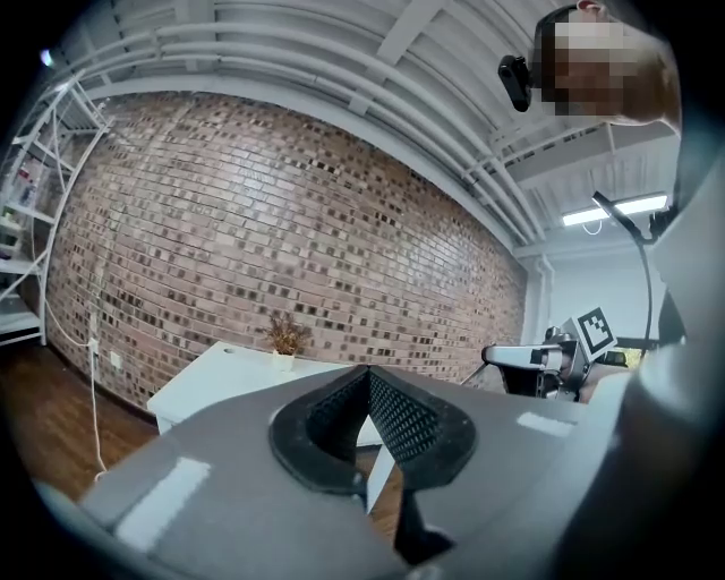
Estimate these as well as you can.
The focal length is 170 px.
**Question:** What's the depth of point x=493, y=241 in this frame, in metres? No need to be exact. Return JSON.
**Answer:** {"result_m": 1.82}

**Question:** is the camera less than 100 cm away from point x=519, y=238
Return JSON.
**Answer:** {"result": false}

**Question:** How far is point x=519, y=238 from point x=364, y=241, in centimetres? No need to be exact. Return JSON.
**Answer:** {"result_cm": 263}

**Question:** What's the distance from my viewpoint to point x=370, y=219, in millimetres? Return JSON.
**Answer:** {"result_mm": 1104}

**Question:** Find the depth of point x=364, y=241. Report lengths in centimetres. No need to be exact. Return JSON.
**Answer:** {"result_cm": 108}

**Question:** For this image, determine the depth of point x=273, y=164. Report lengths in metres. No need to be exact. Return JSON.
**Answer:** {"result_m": 0.84}

